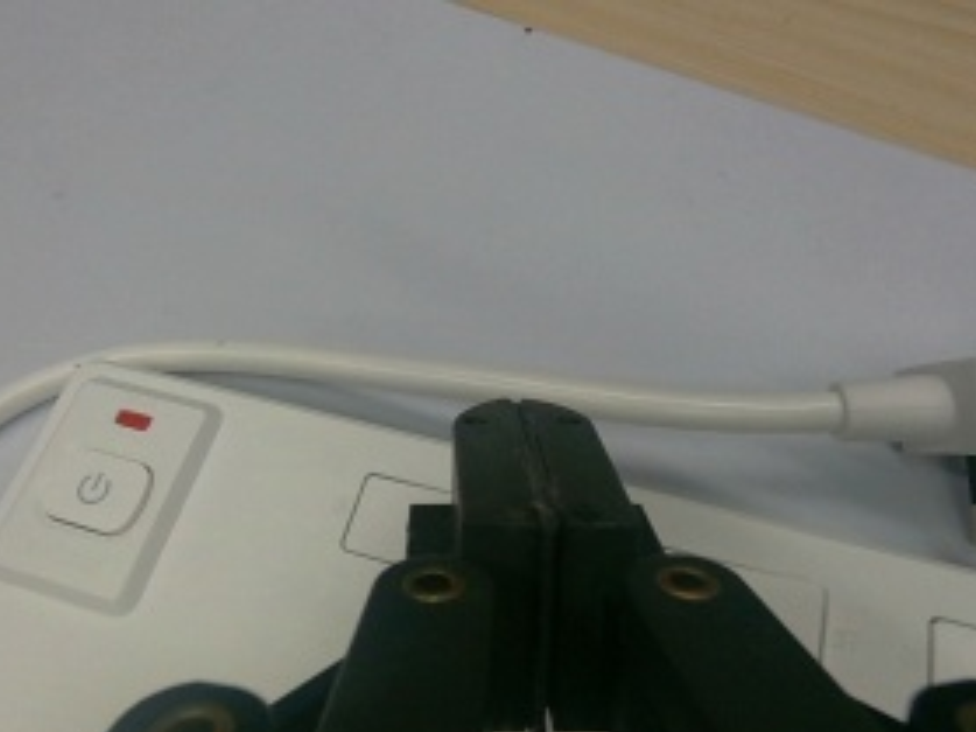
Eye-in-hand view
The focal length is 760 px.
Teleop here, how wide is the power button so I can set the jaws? 1.2 centimetres
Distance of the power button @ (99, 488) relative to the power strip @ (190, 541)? 1.9 centimetres
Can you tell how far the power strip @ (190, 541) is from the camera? 12.5 centimetres
